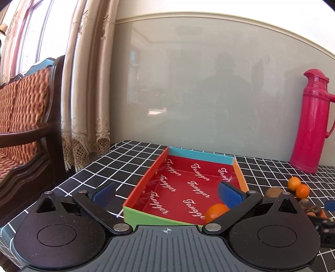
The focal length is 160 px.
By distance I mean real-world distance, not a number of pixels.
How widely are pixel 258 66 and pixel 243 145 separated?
0.307 m

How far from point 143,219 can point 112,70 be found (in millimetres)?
620

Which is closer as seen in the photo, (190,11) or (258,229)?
(258,229)

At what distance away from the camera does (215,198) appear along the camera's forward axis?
0.283 meters

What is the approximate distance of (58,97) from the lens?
54.5cm

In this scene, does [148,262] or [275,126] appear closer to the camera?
[148,262]

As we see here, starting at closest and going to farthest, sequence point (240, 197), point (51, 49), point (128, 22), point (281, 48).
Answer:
point (240, 197), point (281, 48), point (128, 22), point (51, 49)

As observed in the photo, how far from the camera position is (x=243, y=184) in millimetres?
242

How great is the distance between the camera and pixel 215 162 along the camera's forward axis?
35.7cm

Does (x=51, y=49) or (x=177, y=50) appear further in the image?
(x=51, y=49)

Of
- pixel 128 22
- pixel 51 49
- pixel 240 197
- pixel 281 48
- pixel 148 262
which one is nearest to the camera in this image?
pixel 148 262

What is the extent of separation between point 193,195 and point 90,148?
468 millimetres

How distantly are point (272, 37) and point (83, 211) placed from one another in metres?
0.722

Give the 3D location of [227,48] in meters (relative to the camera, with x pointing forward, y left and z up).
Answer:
(0.462, -0.221, 0.351)

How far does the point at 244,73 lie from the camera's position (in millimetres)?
475

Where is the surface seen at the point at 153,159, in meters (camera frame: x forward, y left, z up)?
(0.443, 0.040, -0.043)

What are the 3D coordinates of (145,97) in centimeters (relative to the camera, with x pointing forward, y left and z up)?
(58.7, 8.7, 18.1)

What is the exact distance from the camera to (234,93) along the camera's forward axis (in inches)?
19.85

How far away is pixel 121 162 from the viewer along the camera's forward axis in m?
0.404

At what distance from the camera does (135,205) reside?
0.647 ft

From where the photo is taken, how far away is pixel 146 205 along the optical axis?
0.813ft

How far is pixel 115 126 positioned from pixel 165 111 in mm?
233

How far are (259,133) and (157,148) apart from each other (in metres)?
0.385
